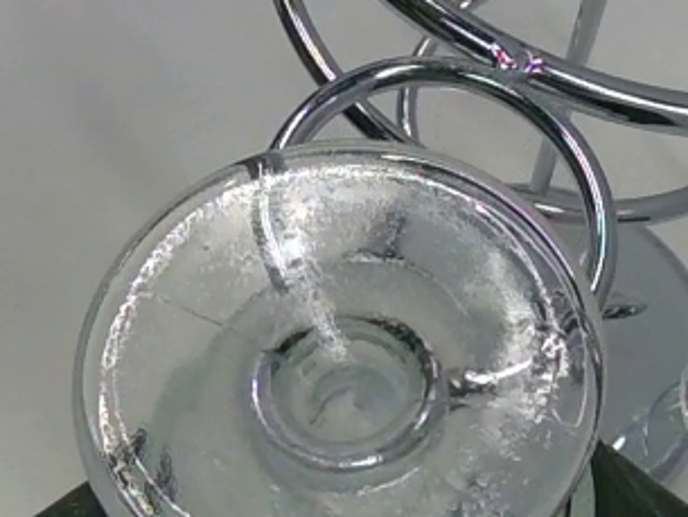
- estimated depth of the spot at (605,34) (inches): 17.1
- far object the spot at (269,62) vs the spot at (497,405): spot at (269,62)
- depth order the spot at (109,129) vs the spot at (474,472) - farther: spot at (109,129)
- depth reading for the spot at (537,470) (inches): 3.6
